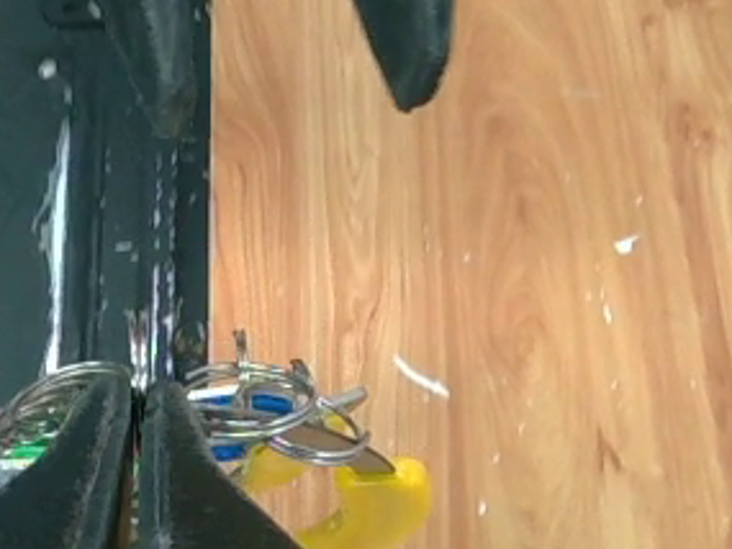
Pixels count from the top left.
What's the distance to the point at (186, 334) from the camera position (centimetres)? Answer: about 52.8 centimetres
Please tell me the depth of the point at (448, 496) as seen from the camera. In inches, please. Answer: about 20.3 inches
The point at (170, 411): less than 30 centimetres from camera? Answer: yep
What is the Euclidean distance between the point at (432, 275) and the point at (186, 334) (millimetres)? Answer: about 137 millimetres
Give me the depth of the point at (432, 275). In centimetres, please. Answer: about 55.5 centimetres
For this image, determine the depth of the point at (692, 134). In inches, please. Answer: about 23.8 inches
